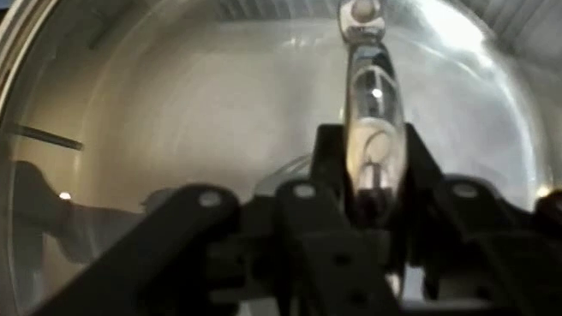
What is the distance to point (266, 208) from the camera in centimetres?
12.8

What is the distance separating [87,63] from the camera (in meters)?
0.213

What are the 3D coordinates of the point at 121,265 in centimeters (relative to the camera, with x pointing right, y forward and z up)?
(-2.6, 10.4, -1.8)

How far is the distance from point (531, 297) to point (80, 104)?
0.169 meters

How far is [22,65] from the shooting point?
0.609 ft

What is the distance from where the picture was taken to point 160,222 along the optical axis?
0.378 ft

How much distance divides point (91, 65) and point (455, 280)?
14.7 centimetres

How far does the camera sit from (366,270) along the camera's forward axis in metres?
0.098

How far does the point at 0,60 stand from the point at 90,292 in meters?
0.111

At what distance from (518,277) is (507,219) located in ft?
0.088

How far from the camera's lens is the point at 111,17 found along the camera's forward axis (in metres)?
0.209

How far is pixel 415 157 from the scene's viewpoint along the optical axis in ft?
0.490

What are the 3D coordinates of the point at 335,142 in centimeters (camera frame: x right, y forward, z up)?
(1.3, 15.4, 0.4)

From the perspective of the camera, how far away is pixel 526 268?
9.9cm

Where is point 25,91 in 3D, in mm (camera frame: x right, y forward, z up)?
(-80, 192, 21)

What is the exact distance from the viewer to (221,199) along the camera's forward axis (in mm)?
121
